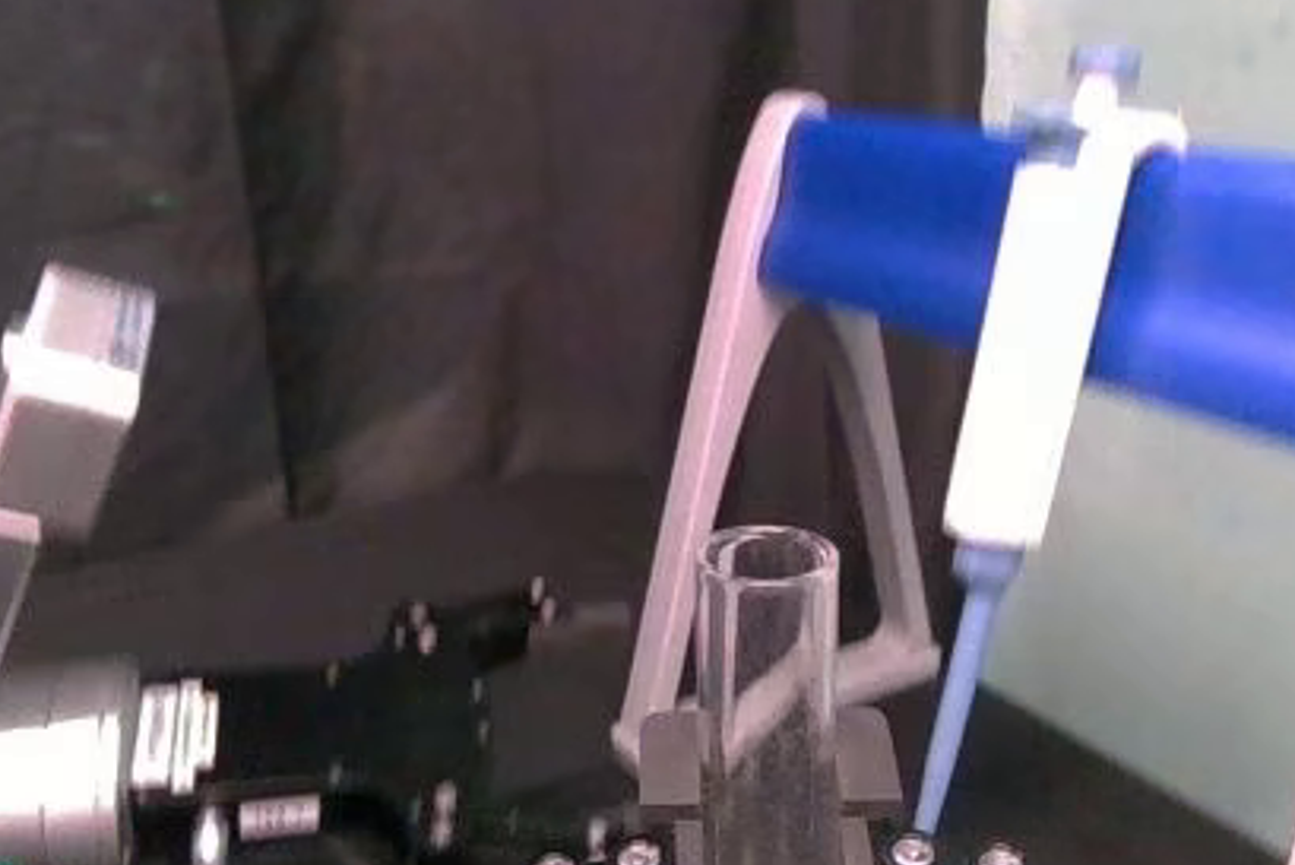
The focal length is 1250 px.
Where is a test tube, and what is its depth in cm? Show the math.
Location: (786, 704)
Edges: (704, 767), (834, 765)
Size in pixels = √((834 − 704)² + (767 − 765)²) = 130 px
Real size ≈ 1.4 cm
Depth = focal length × real size ÷ size in pixels = 1250 × 1.4 ÷ 130 = 13.5 cm
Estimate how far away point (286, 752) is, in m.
0.35
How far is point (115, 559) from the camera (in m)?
0.75
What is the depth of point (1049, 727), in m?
0.57
